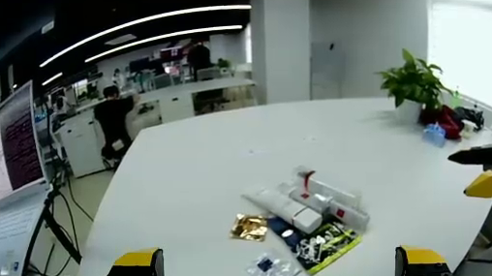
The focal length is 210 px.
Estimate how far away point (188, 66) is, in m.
3.999
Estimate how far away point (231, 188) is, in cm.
47.5
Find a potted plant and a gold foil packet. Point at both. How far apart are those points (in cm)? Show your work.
Potted plant: pixel (413, 82), depth ≈ 79.3 cm
Gold foil packet: pixel (249, 228), depth ≈ 36.1 cm
Offset across the image ≈ 90.1 cm
Depth offset = 79.3 − 36.1 = 43.2 cm
Straight-line distance = √(offset across the image² + depth offset²) = √(90.1² + 43.2²) = 99.9 cm
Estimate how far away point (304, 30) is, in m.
2.504
